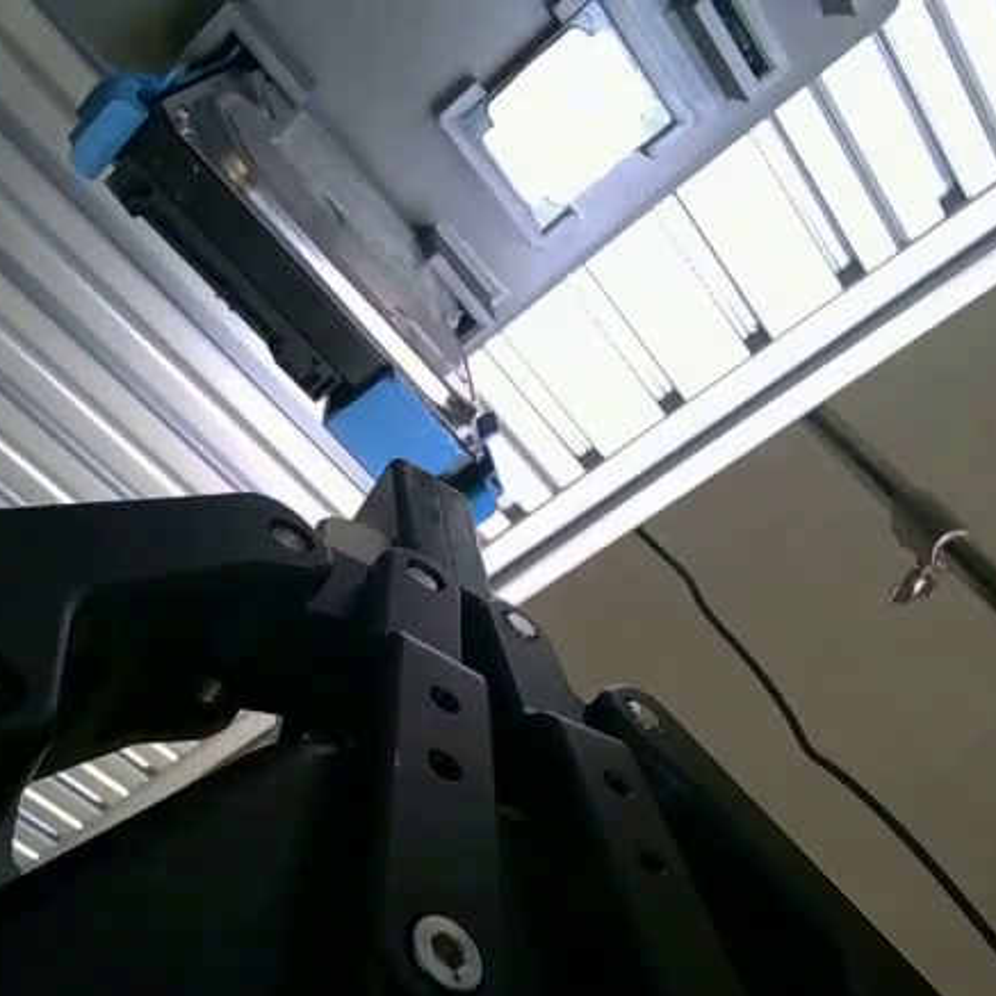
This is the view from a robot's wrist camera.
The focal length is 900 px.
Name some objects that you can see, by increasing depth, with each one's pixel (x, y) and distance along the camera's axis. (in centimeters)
- black and blue device: [178, 149]; 17.2 cm
- gray plastic panel: [381, 78]; 29.5 cm

